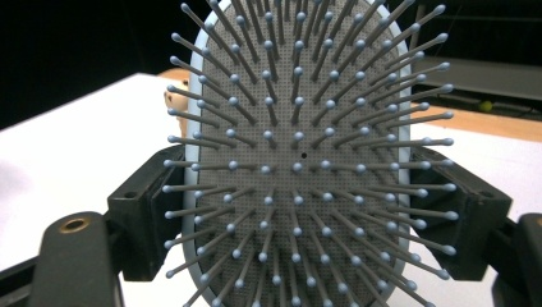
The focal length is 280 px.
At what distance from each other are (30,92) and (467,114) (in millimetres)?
1177

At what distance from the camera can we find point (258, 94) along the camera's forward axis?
3.34 inches

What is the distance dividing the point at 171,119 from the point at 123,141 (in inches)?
2.97

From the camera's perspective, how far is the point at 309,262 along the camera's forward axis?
0.265 feet

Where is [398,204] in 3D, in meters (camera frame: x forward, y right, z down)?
(0.082, 0.038, 0.015)

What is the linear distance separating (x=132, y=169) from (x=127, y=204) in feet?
0.959

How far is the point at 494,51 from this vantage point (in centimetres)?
129.7

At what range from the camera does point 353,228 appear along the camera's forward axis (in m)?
0.075

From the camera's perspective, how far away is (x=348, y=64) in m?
0.084

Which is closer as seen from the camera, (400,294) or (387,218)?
(387,218)

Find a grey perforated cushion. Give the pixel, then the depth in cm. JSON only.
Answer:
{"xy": [301, 154], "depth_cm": 8.2}

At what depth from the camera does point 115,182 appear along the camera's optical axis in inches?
12.16

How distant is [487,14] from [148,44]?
1.527 metres

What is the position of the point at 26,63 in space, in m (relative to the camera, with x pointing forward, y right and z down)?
(0.871, -0.771, -0.284)

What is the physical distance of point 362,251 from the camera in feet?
0.264

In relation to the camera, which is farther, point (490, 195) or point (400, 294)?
point (400, 294)

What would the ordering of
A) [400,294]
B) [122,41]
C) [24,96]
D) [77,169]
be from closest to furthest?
[400,294] → [77,169] → [24,96] → [122,41]

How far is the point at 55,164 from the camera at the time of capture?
0.346m
